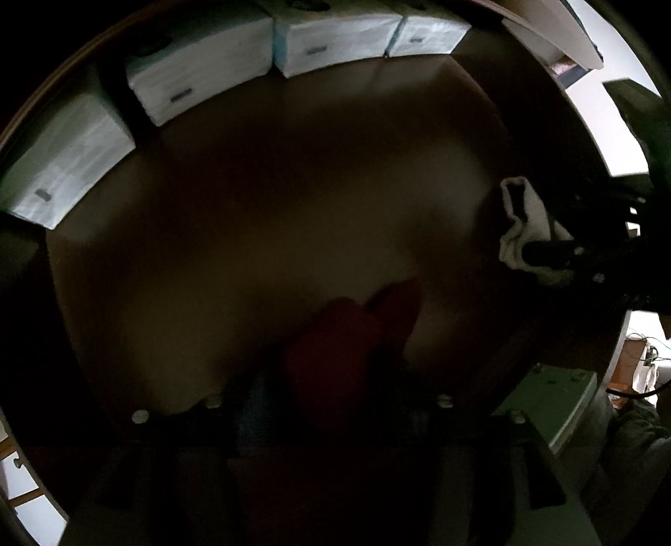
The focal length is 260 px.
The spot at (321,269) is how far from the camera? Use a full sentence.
The estimated depth of the spot at (321,269) from the camera is 4.9 inches.
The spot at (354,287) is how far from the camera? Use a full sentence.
The estimated depth of the spot at (354,287) from the camera is 5.0 inches.
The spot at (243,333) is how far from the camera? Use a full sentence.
The estimated depth of the spot at (243,333) from the camera is 4.6 inches.
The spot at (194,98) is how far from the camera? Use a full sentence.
The estimated depth of the spot at (194,98) from the camera is 4.2 inches.
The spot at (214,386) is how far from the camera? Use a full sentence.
The estimated depth of the spot at (214,386) from the camera is 4.4 inches.
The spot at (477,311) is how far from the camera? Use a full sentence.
The estimated depth of the spot at (477,311) from the camera is 5.5 inches.
